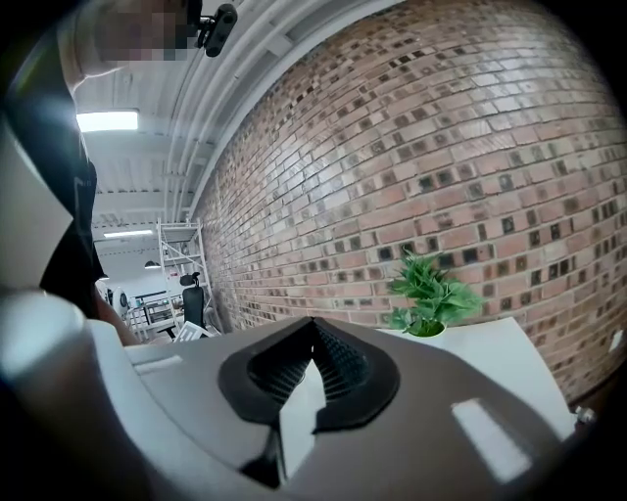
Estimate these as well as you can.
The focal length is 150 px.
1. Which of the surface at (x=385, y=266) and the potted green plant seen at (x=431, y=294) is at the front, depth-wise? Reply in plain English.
Of the potted green plant seen at (x=431, y=294) and the surface at (x=385, y=266), the one nearer the lens is the potted green plant seen at (x=431, y=294).
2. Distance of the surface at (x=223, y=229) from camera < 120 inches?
Yes.
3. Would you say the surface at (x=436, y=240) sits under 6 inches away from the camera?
No.
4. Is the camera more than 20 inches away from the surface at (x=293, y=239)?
Yes.
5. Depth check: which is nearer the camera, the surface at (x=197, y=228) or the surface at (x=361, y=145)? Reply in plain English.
Comparing the surface at (x=197, y=228) and the surface at (x=361, y=145), the smaller distance from the camera belongs to the surface at (x=361, y=145).
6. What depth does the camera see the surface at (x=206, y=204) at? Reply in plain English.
The surface at (x=206, y=204) lies at roughly 66.7 inches from the camera.
